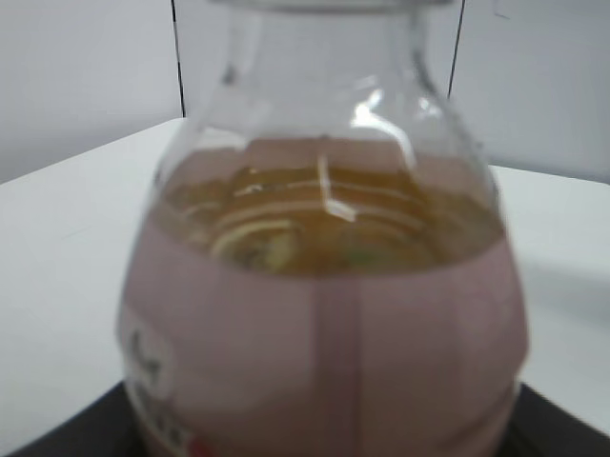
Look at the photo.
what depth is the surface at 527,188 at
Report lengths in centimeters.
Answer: Approximately 41.2 cm.
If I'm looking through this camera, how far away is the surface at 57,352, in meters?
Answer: Approximately 0.232 m.
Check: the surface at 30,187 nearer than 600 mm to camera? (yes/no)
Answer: Yes.
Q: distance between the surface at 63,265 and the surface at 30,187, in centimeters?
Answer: Approximately 12.5 cm.
